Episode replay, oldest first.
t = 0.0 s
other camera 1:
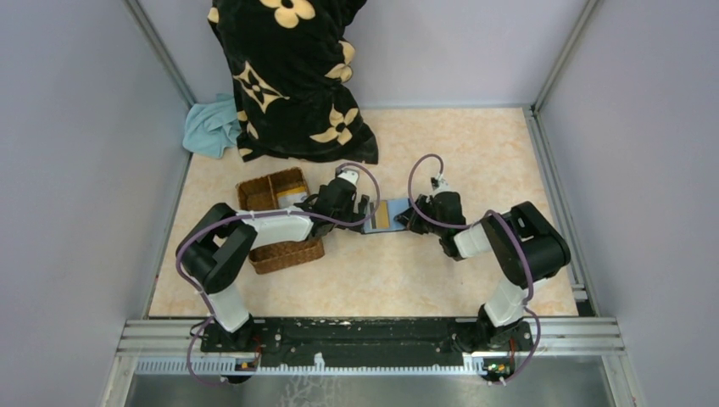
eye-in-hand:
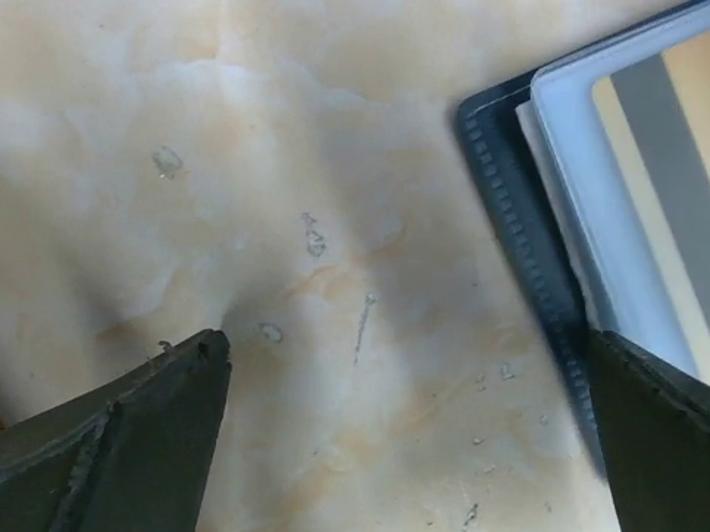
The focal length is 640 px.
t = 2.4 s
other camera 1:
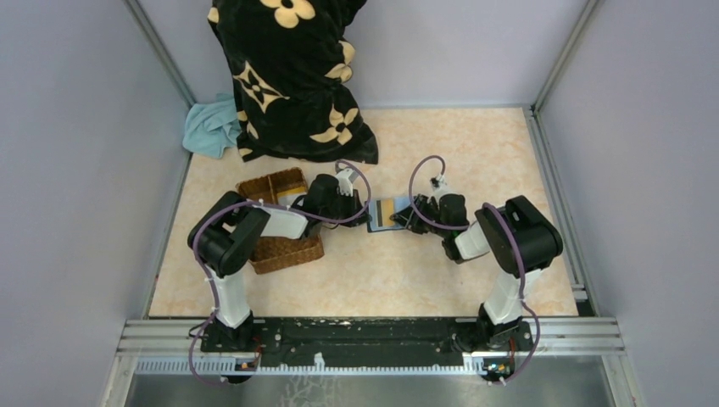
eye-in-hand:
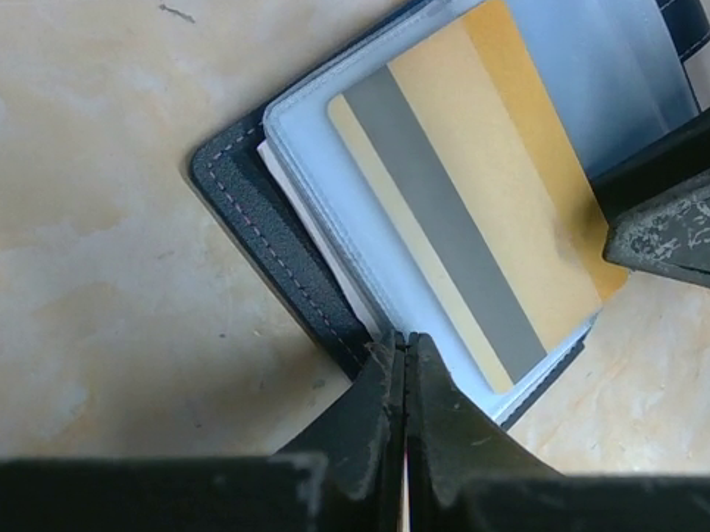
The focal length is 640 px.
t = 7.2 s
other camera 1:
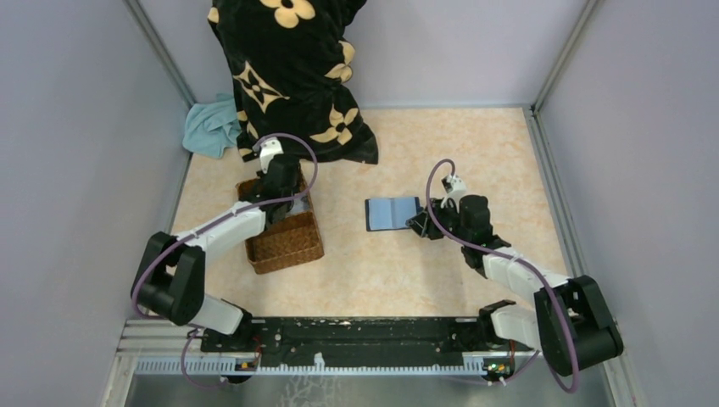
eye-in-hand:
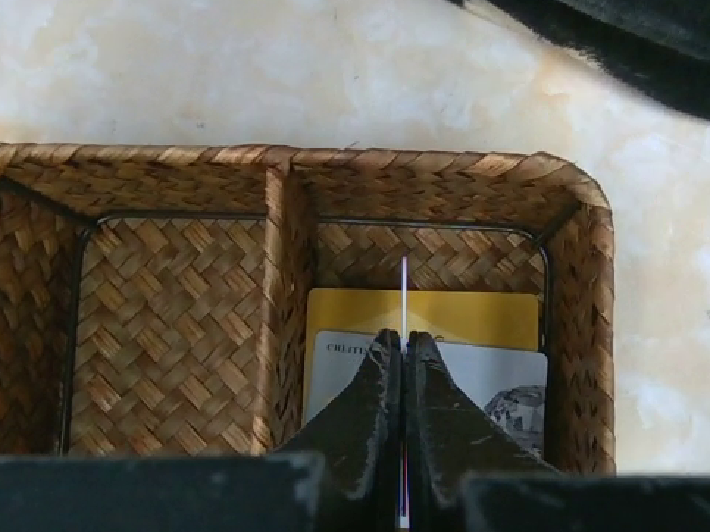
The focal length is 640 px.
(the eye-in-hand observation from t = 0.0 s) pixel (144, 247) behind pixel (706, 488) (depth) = 6.9cm
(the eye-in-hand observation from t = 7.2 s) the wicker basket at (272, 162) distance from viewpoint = 18.4cm
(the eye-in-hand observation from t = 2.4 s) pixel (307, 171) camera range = 13.7cm
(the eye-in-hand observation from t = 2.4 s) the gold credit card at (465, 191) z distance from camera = 15.2cm
